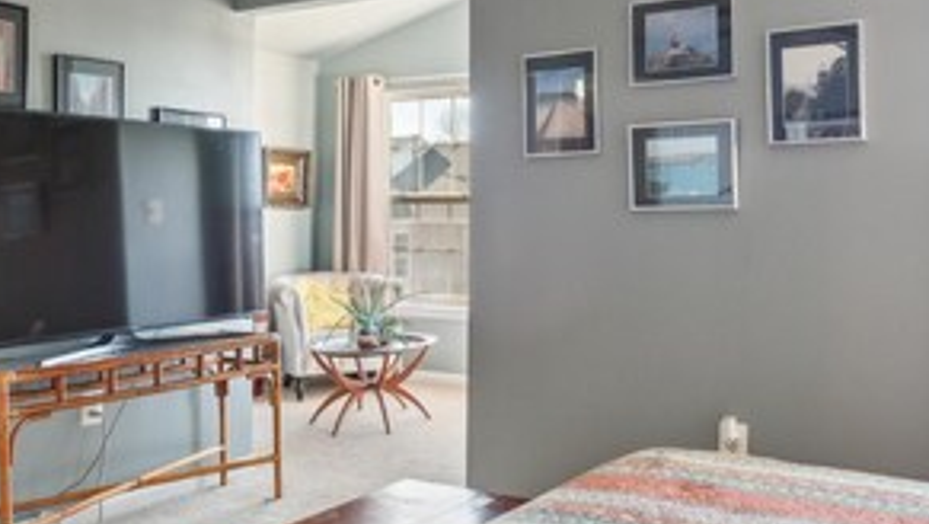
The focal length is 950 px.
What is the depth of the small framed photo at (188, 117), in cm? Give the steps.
Opposite edges: (148, 113), (227, 122)
True size ≈ 34.4 cm
Size in the image = sqrt((227 - 148)^2 + (122 - 113)^2) = 80 px
Distance from the camera = focal length * true size / size in the image = 950 * 34.4 / 80 = 408.5 cm
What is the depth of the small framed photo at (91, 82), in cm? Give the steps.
Opposite edges: (50, 85), (124, 85)
True size ≈ 28.8 cm
Size in the image = 124 - 50 = 74 px
Distance from the camera = focal length * true size / size in the image = 950 * 28.8 / 74 = 369.7 cm
